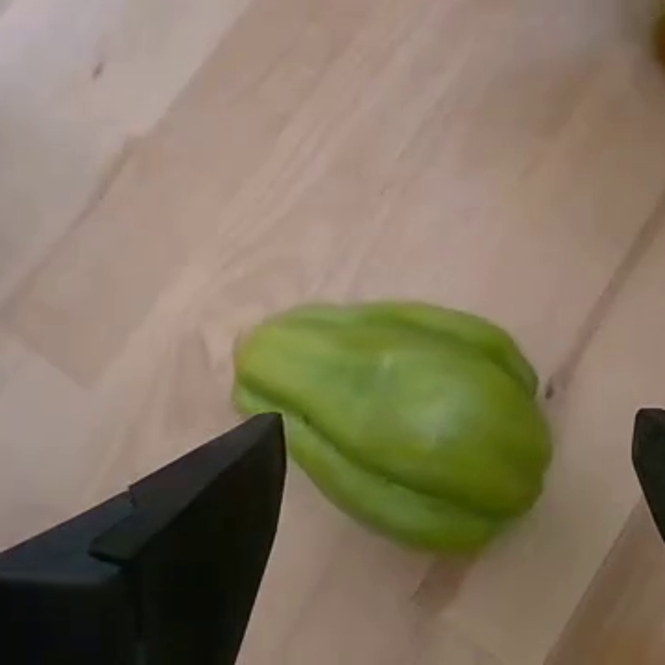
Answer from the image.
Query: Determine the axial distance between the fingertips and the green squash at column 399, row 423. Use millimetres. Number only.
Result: 50
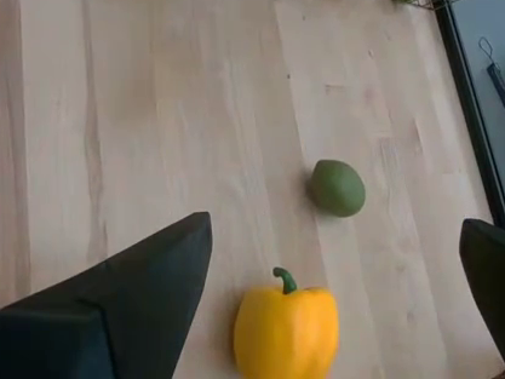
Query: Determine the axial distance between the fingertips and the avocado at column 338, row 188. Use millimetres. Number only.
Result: 241
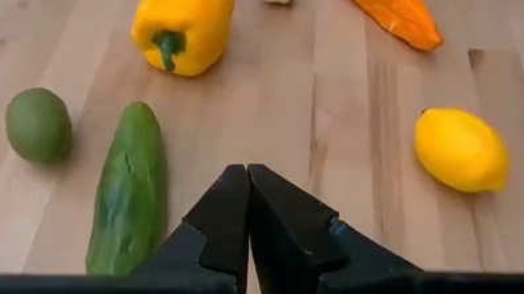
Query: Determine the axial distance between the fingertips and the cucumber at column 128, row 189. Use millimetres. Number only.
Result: 146
